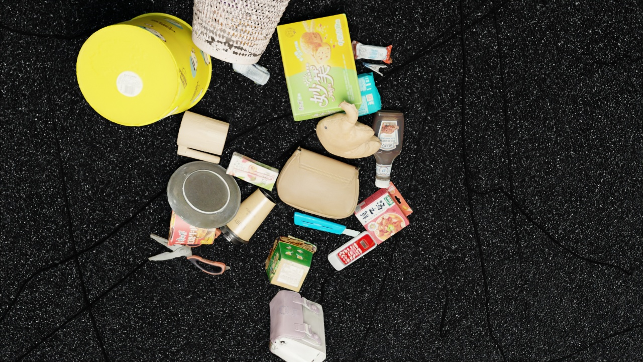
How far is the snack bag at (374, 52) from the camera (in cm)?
108.9
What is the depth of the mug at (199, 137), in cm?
110.5
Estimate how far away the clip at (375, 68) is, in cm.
110.2
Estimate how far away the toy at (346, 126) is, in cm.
106.0
